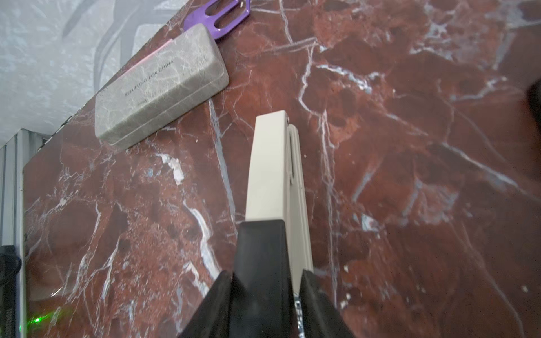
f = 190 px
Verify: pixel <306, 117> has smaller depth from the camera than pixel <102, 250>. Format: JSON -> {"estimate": true}
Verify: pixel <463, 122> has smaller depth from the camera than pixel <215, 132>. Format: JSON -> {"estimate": true}
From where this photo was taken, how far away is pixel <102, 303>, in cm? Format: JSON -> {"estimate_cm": 18.8}
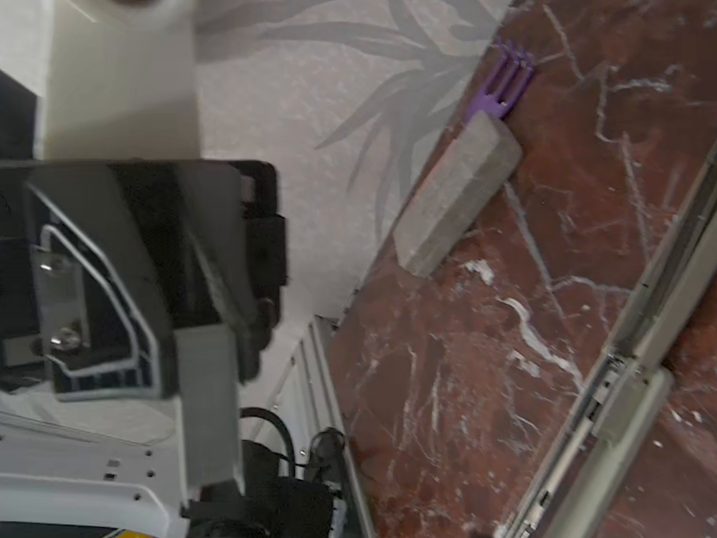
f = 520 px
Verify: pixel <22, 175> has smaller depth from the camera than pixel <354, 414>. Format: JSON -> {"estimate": true}
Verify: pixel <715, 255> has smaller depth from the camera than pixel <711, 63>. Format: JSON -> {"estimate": true}
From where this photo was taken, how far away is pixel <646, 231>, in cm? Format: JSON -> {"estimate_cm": 32.5}
